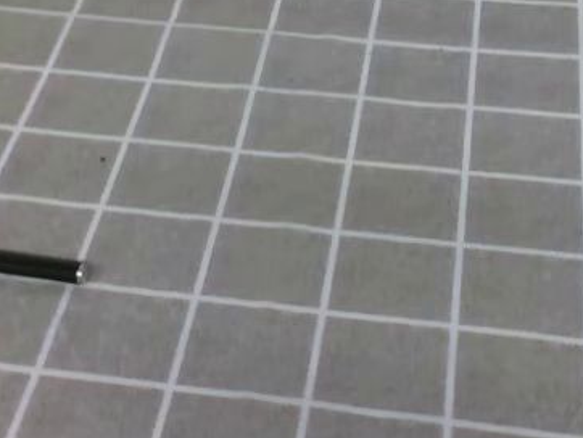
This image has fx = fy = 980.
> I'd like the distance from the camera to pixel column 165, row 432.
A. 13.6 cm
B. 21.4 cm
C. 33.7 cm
C.
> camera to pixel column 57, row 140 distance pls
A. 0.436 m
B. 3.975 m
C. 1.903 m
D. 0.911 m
A.
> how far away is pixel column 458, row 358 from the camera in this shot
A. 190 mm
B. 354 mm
B.
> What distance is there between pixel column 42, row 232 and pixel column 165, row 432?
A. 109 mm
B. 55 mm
A.
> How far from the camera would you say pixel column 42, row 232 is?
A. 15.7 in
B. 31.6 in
A.
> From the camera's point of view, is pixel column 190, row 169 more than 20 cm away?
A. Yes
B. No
A.
